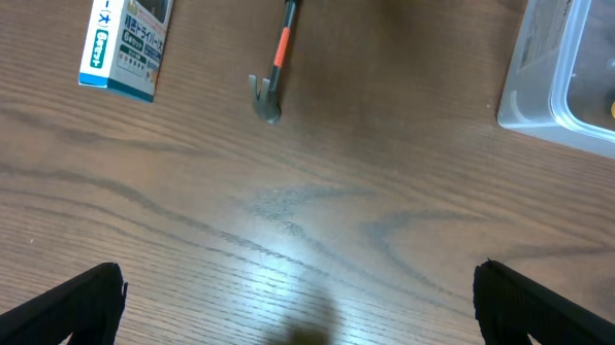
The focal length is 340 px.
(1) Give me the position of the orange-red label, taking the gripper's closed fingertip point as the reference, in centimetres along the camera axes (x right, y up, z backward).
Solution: -1.7, 14.3, -18.5
